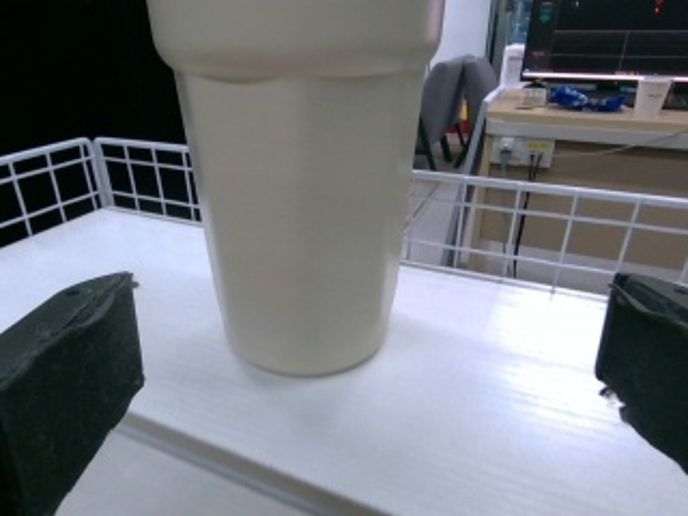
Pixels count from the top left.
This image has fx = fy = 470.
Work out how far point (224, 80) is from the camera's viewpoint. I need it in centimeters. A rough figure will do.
12 cm
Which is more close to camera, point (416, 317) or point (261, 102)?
point (261, 102)
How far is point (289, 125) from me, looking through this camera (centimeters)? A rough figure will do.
13 cm
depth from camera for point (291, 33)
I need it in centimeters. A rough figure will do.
11 cm
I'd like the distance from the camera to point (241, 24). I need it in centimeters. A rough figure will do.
11 cm
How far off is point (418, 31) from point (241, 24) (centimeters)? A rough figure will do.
5 cm
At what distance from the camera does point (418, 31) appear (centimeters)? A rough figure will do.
12 cm
